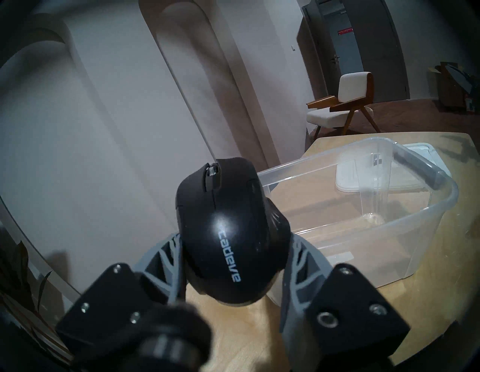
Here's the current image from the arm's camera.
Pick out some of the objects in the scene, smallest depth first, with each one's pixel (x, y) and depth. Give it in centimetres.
clear plastic container: [385, 229], 15.3 cm
white plastic lid: [346, 180], 47.4 cm
white cushioned wooden chair: [356, 90], 207.7 cm

